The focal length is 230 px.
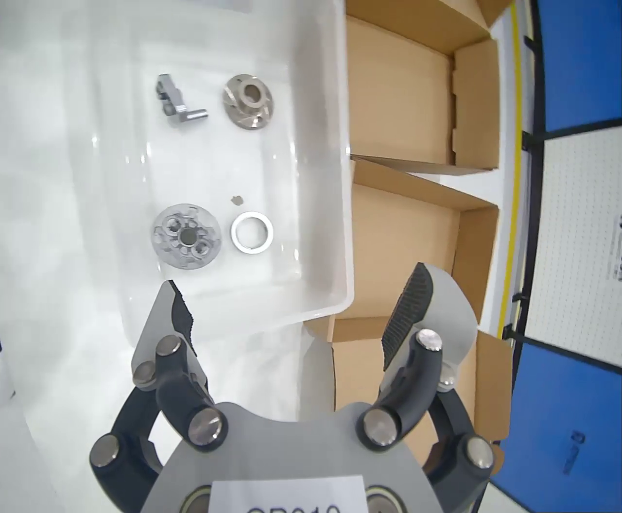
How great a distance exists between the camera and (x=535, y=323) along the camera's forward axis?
1.61 meters

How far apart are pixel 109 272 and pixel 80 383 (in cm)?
12.1

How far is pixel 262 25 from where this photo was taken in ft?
0.84

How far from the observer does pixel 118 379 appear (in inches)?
9.70

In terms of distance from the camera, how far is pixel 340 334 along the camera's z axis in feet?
0.96

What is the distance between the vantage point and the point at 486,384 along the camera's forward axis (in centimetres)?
36.5

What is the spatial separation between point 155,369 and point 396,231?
1.169 ft

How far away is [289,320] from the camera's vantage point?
22.7 centimetres

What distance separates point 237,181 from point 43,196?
18.2 centimetres

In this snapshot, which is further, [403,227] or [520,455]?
[520,455]

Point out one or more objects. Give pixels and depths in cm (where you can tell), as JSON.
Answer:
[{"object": "tiny dark chip", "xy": [236, 199], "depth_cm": 27.3}, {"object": "clear plastic tray", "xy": [346, 219]}]

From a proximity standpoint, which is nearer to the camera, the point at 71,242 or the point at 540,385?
the point at 71,242

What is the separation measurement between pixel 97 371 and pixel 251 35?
406 millimetres

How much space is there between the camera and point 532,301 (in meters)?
1.62

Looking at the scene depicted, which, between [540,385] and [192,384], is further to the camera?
[540,385]

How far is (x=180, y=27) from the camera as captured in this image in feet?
0.75

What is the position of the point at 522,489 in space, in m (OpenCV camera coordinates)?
(1.905, 2.025, 1.740)

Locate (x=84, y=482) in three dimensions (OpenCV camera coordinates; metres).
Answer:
(-0.249, 0.261, 0.240)
